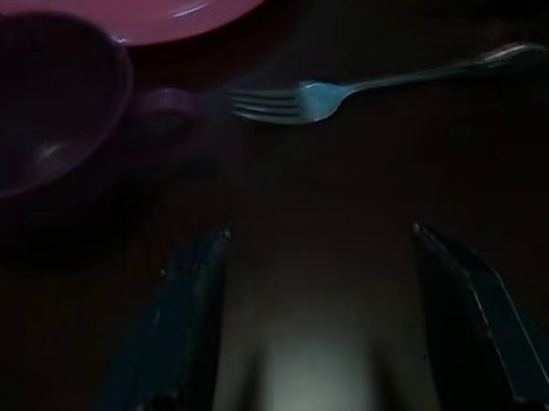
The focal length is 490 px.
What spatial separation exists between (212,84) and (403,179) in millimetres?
118

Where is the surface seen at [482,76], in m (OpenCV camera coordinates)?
(0.113, -0.071, 0.261)

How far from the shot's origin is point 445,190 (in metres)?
0.234

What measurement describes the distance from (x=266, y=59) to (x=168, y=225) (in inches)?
4.51

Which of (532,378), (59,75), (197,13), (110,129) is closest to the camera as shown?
(532,378)

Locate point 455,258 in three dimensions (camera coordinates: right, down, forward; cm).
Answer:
(3.3, 1.0, 8.8)

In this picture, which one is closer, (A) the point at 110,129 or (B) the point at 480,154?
(A) the point at 110,129

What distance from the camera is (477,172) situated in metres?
0.237

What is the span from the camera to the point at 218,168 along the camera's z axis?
9.68 inches

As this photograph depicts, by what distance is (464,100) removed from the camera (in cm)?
25.6

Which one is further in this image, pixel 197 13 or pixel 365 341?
pixel 197 13

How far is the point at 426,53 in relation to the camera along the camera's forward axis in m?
0.273

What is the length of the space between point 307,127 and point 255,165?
0.115 feet

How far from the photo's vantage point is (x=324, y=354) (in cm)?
20.1

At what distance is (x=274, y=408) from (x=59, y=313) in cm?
10.1

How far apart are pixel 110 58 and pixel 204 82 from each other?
75 millimetres

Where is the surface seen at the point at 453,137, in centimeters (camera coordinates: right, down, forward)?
(9.2, -3.5, 24.7)

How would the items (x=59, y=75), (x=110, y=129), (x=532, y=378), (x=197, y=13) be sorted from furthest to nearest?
(x=197, y=13), (x=59, y=75), (x=110, y=129), (x=532, y=378)

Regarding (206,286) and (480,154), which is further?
(480,154)

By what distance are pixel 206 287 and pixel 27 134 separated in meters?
0.196

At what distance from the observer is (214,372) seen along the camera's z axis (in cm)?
8.7

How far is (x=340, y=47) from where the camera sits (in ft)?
0.921

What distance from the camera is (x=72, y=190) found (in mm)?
181
